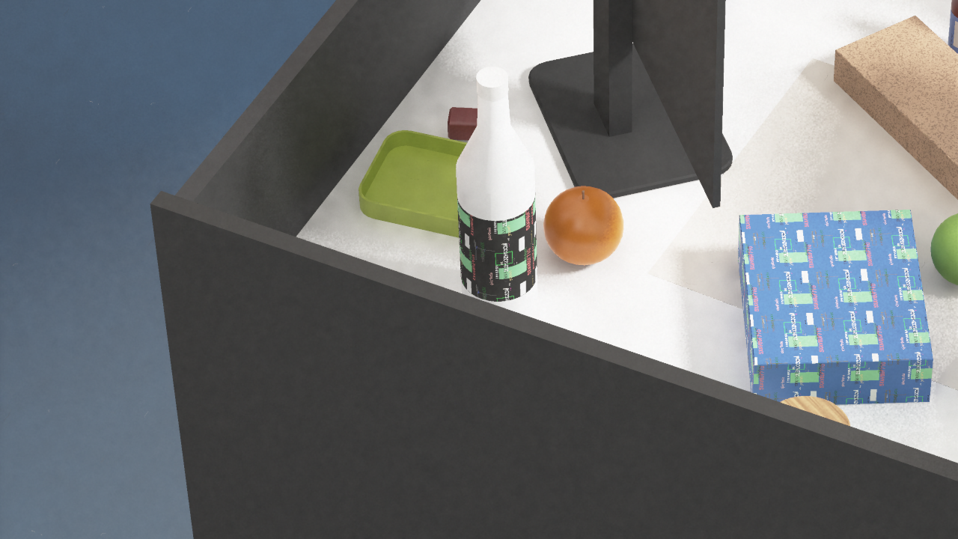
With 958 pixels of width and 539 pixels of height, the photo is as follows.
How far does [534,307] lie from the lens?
3.501 metres

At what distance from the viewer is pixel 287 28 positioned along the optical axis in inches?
202.37

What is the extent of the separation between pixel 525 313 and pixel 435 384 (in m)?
0.230

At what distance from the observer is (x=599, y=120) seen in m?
3.697

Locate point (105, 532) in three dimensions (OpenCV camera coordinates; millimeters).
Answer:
(-473, 333, 4446)

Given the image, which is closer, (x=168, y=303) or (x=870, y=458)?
(x=870, y=458)

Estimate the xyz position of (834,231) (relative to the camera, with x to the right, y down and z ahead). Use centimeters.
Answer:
(35.4, -3.8, 349.3)

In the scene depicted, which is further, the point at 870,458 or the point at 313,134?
the point at 313,134

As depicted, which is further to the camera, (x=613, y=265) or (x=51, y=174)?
(x=51, y=174)

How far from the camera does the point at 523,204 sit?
338.9cm

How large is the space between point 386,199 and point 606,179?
0.228 meters

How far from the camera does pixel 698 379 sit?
3130mm

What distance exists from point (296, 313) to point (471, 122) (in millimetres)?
442

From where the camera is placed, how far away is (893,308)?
3.414m

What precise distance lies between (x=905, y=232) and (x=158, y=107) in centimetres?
178.0

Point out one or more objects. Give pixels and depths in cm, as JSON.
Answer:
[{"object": "plug", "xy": [462, 123], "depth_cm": 367.8}, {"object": "tray", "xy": [414, 183], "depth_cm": 364.7}]

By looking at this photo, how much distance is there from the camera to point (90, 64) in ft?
16.713

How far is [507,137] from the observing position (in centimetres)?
334.9
